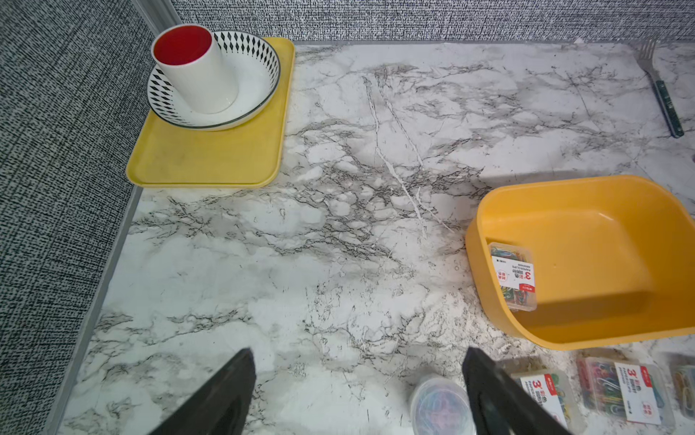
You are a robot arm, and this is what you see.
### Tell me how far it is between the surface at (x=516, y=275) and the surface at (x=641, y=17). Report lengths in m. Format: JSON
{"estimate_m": 0.574}

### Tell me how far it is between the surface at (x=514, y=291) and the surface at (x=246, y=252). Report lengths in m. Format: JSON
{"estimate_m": 0.324}

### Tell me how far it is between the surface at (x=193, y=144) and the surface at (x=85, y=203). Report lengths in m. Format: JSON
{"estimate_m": 0.157}

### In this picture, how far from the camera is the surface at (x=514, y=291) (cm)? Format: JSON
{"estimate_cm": 27.4}

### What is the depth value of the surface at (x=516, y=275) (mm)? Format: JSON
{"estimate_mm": 279}

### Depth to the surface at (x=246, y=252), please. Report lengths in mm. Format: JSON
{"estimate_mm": 314}

